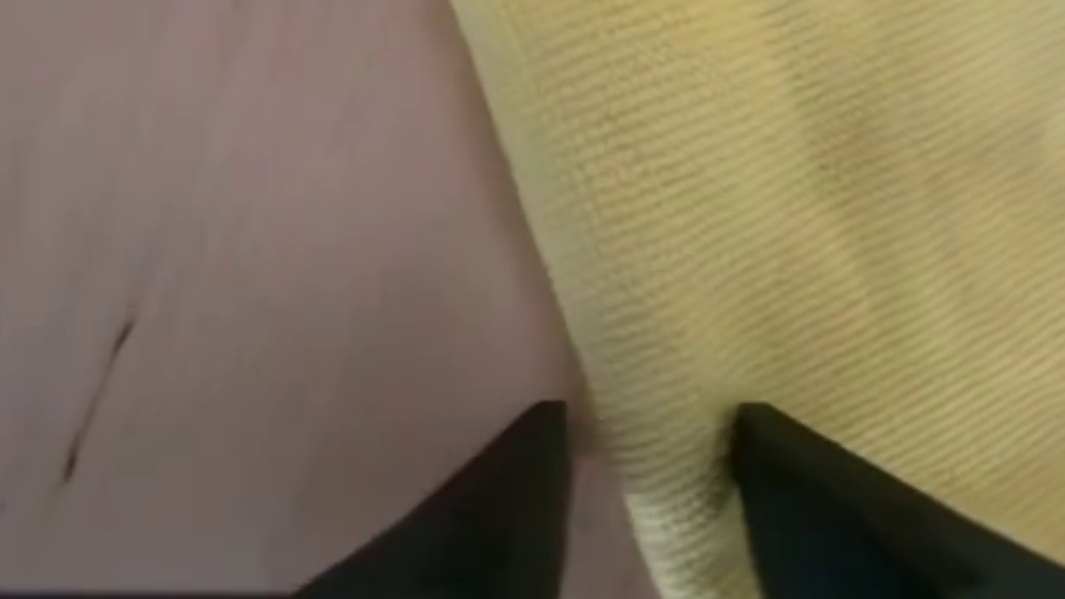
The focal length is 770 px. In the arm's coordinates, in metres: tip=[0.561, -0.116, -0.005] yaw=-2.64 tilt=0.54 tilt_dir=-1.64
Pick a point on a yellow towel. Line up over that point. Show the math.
Yellow towel: at (900, 122)
Spot straight below the gripper: (639, 447)
Gap right in the picture ~ 0.036 m
Gap up in the picture ~ 0.047 m
Picture right, in the arm's axes = (cos(yaw), sin(yaw)) = (cos(-2.64), sin(-2.64)) = (-0.877, -0.481)
Picture up, in the arm's axes = (-sin(yaw), cos(yaw)) = (0.481, -0.877)
Move = gap right * picture right + gap up * picture up = 0.036 * (-0.877, -0.481) + 0.047 * (0.481, -0.877) = (-0.009, -0.059) m
Target = tip + move = (0.561, -0.116) + (-0.009, -0.059) = (0.552, -0.175) m
Length of the move = sqrt((-0.009)**2 + (-0.059)**2) = 0.060 m
Lined up to begin with (within 0.02 m)? 0.060 >= 0.02, so no
